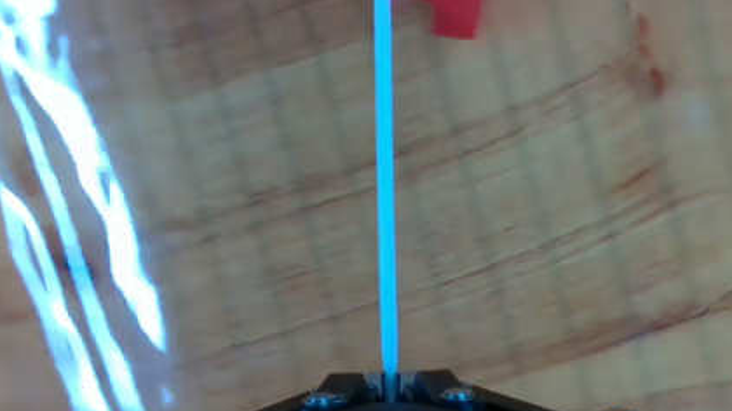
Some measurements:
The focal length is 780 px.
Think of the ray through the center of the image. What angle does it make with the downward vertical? 20 degrees
